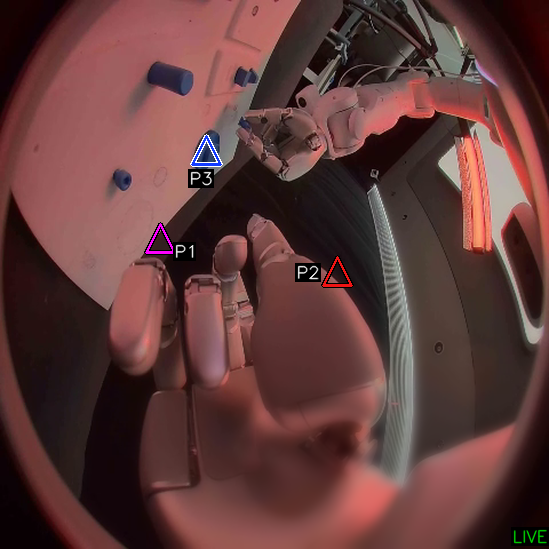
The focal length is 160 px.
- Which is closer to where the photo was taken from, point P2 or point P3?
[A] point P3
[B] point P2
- [A]
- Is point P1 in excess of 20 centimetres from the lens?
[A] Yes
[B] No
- [A]
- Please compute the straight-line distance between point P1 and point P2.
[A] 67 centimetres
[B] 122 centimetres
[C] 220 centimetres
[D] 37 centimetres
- [B]
